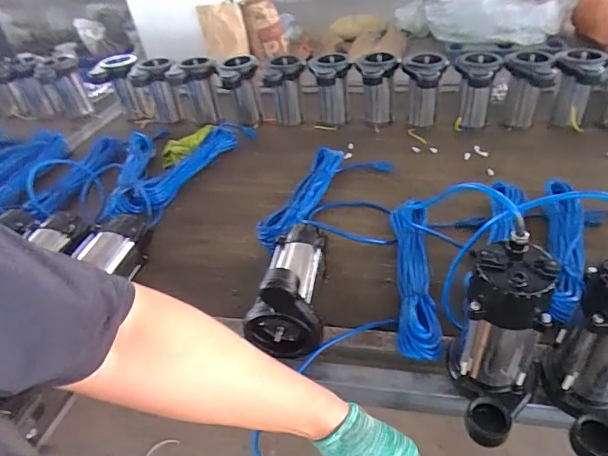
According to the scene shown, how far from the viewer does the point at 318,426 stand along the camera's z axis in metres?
0.426

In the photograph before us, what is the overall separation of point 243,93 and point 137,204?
0.562 metres

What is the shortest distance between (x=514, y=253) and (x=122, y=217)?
842mm

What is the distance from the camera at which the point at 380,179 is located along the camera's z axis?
3.473 ft

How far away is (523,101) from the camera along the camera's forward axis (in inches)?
45.07

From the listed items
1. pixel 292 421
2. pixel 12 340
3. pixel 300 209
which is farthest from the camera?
pixel 300 209

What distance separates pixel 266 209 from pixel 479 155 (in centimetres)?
57.0

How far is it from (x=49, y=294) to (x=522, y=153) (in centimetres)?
112.2

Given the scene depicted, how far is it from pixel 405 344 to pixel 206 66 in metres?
1.053

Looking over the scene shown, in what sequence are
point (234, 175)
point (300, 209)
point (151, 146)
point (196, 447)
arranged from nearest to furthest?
point (300, 209), point (234, 175), point (151, 146), point (196, 447)

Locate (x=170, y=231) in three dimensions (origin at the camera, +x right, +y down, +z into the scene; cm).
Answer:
(-30.3, 0.7, 100.5)

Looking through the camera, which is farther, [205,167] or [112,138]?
[112,138]

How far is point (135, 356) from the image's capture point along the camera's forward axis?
1.218 feet

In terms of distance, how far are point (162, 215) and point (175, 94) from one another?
64.4cm

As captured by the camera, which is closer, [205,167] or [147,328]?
[147,328]

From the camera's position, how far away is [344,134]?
1.293m

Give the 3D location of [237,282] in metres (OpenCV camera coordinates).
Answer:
(-0.128, 0.105, 0.840)

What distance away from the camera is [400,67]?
1.189 m

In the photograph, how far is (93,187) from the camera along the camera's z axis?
114.3 cm

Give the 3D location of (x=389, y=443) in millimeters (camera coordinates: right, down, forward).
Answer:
(88, 222, 437)

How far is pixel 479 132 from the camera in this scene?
1212 mm

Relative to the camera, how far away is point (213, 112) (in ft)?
4.794

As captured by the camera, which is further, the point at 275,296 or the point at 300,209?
the point at 300,209
